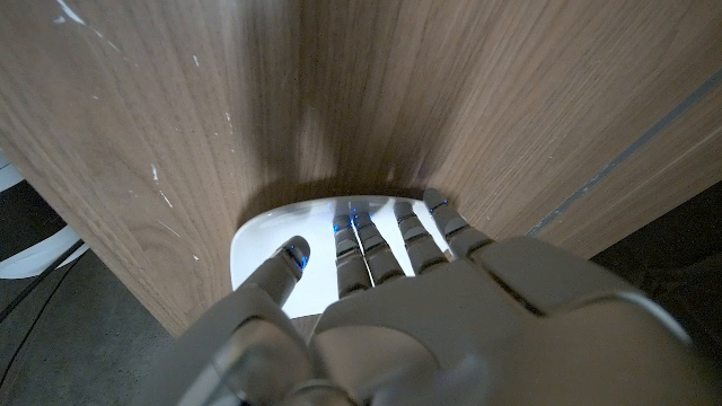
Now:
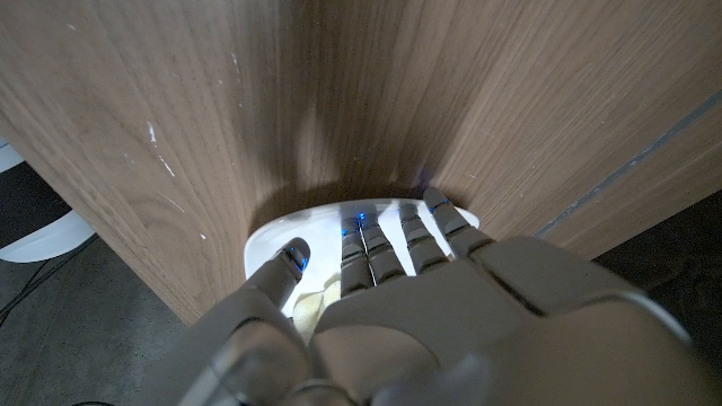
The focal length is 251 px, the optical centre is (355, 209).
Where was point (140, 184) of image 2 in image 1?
[141, 214]
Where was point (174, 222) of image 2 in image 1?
[169, 246]
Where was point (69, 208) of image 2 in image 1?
[65, 225]
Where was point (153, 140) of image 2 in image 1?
[156, 178]
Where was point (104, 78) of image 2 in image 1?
[118, 133]
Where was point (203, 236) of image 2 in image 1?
[196, 257]
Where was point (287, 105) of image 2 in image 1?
[272, 150]
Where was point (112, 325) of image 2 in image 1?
[96, 340]
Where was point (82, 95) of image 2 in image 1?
[98, 145]
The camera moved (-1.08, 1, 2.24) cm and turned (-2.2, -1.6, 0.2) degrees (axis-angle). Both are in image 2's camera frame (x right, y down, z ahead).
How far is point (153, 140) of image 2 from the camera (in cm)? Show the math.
In image 1: (156, 178)
Lens distortion: small
Corrected for the turn = (156, 178) rotated by (2.2, 1.6, -0.2) degrees = (166, 170)
Disparity in y = 170 − 140 = 30 px
Pixels from centre = 170 − 209 = -39 px
Depth = (focal length × move down − pixels from centre × move ahead) ÷ disparity = (251 × 1 − (-39) × 2.24) ÷ 30 = (251 − (-87.36)) ÷ 30 = 338.36 ÷ 30 = 11.3 cm
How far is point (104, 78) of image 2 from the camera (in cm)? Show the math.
In image 1: (118, 133)
Lens distortion: small, but non-square pixels can throw off triangulation
Depth ≈ 10.0 cm
